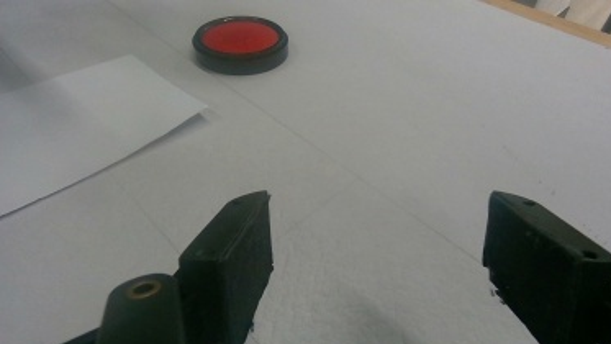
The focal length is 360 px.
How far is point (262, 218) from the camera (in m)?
0.089
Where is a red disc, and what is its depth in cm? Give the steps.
Pixel: (239, 36)
Opposite edges: (202, 37), (279, 37)
Size in pixels = 279 − 202 = 77 px
Real size ≈ 5.5 cm
Depth = focal length × real size ÷ size in pixels = 360 × 5.5 ÷ 77 = 25.7 cm
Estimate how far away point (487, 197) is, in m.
0.188
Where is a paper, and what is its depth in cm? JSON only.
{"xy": [81, 118], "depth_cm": 20.6}
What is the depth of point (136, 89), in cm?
23.0
